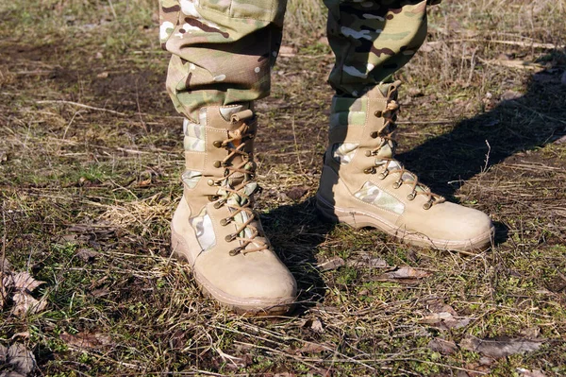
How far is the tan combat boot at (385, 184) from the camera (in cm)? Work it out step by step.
Opposite edges: (336, 96), (438, 249)
Physical size: about 28.9 cm
Size in the image = sqrt((438 - 336)^2 + (249 - 96)^2) = 184 px
Focal length: about 1430 px
Distance = focal length * physical size / size in the image = 1430 * 28.9 / 184 = 224.6 cm
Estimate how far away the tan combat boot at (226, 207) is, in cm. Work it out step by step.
Opposite edges: (201, 107), (250, 312)
Physical size: about 30.8 cm
Size in the image = sqrt((250 - 201)^2 + (312 - 107)^2) = 211 px
Distance = focal length * physical size / size in the image = 1430 * 30.8 / 211 = 208.7 cm
